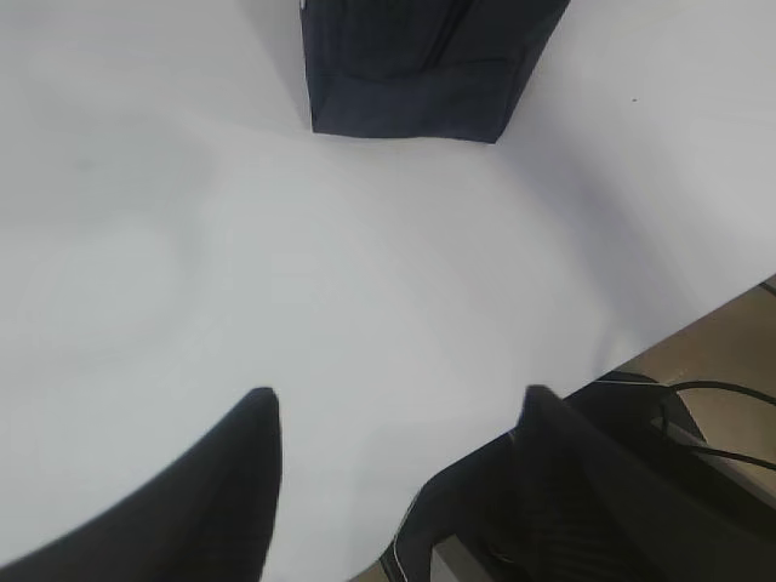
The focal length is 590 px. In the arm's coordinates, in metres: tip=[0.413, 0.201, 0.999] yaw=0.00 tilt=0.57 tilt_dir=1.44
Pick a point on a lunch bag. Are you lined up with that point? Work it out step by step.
Lunch bag: at (418, 67)
Where the gripper would land: (360, 403)
Error right in the picture ≈ 0.024 m
Error up in the picture ≈ 0.167 m
Picture right, in the arm's axes = (cos(yaw), sin(yaw)) = (cos(0.00), sin(0.00)) = (1.000, 0.000)
Picture up, in the arm's axes = (-sin(yaw), cos(yaw)) = (0.000, 1.000)
Move = error right × picture right + error up × picture up = 0.024 × (1.000, 0.000) + 0.167 × (0.000, 1.000) = (0.024, 0.167) m
New position = tip + move = (0.413, 0.201) + (0.024, 0.167) = (0.437, 0.368) m
Length of the move = √(0.024² + 0.167²) = 0.169 m
Lined up (within 0.02 m)? 0.169 ≥ 0.02, so no
